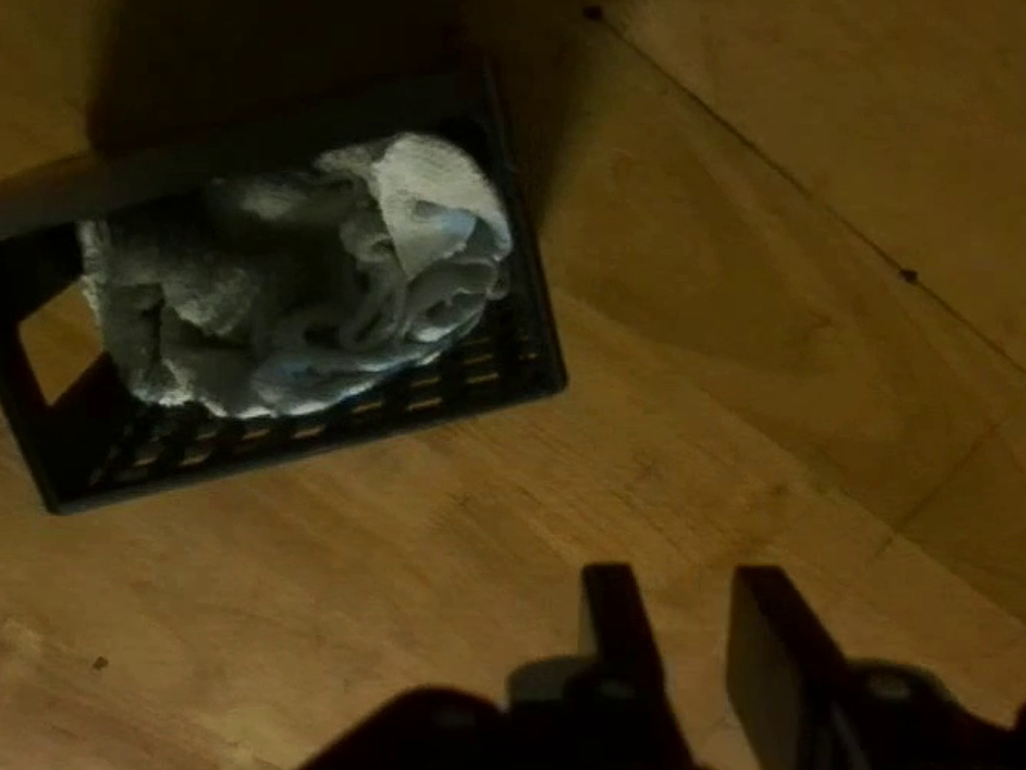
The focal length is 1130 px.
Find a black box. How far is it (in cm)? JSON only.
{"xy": [114, 446], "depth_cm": 35.5}
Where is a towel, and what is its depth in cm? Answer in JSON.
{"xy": [284, 285], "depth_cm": 34.6}
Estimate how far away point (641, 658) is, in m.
0.137
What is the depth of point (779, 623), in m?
0.148
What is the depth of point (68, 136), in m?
0.372
